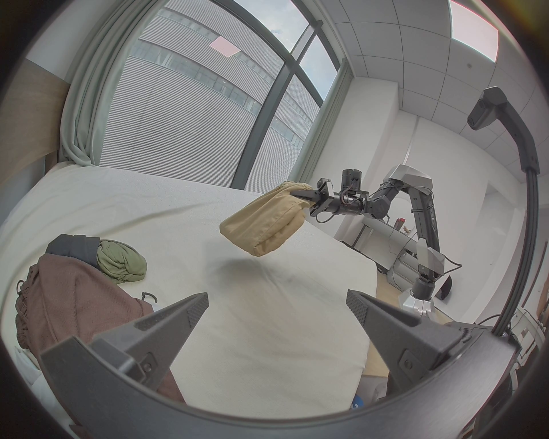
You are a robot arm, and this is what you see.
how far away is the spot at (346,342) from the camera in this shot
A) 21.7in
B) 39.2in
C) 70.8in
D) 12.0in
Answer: D)
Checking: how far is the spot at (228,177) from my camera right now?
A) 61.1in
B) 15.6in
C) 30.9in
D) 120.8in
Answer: A)
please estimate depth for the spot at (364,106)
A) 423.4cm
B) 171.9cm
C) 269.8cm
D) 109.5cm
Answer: B)
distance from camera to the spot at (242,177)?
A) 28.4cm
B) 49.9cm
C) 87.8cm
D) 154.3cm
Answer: D)
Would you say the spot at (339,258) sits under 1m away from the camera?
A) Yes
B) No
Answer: A)
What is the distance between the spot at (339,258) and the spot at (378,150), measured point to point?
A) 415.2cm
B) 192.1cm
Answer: B)
